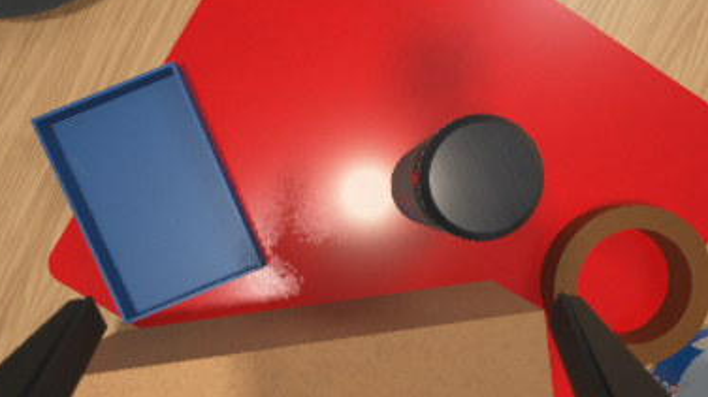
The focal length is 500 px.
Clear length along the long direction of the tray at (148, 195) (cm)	13.5 cm
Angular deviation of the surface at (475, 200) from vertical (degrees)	90°
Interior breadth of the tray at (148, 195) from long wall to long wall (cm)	9.0 cm
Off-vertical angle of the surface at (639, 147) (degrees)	90°
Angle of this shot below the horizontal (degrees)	89°
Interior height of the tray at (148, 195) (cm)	1.6 cm
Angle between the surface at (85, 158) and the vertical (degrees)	90°
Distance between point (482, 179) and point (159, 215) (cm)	22.2 cm
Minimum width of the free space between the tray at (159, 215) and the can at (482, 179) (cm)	9.4 cm
